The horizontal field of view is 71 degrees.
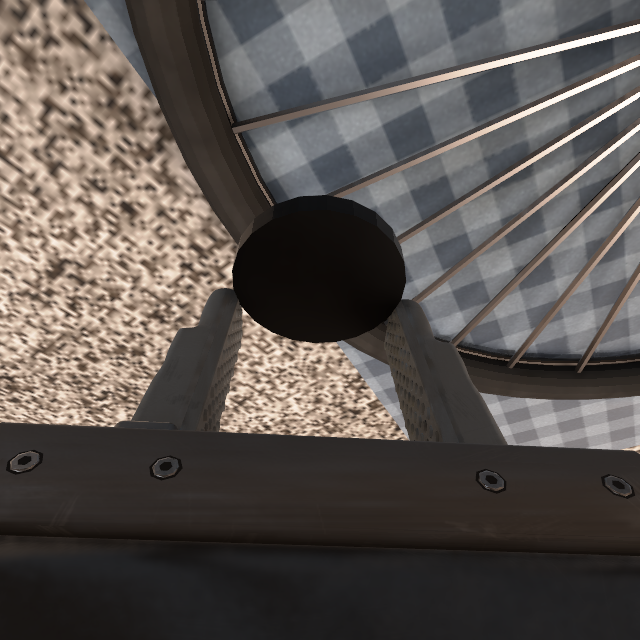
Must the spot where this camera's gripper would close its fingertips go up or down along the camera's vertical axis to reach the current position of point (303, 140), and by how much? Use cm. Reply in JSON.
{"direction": "up", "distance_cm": 11.0}

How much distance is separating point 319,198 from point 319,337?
53mm

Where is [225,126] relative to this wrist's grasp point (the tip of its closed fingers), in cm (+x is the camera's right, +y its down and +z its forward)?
(-5.0, -10.5, 8.4)

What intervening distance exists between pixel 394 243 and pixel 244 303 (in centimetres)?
5.4

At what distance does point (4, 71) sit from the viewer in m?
0.252

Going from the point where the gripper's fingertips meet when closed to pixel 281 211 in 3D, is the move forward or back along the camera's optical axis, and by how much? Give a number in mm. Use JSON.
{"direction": "back", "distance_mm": 34}

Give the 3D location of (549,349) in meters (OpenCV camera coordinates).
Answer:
(0.211, 0.027, 0.415)

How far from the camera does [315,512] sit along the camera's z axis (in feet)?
0.208

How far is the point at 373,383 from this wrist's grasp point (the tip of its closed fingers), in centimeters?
30.1

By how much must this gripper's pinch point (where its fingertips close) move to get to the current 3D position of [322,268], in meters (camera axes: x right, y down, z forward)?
(0.002, -0.016, -0.023)

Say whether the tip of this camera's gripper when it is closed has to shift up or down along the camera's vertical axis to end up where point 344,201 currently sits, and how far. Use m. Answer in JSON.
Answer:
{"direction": "up", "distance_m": 0.034}

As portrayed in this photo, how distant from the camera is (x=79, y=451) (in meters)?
0.070

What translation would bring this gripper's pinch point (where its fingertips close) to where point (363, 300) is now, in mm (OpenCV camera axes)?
(16, -6, -13)

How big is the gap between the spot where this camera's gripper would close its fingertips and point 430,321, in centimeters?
24.6

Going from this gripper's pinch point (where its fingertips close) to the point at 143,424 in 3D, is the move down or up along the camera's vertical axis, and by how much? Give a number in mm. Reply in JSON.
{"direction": "down", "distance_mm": 21}

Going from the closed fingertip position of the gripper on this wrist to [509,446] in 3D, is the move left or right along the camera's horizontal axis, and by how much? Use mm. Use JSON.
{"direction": "right", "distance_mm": 35}

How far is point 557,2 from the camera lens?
0.227 meters

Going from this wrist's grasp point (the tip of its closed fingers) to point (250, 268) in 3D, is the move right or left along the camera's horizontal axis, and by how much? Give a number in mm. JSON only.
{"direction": "left", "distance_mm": 20}

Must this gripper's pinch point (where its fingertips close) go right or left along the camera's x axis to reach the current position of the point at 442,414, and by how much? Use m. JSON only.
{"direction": "right", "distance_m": 0.030}

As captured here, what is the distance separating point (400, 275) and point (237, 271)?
5.1cm
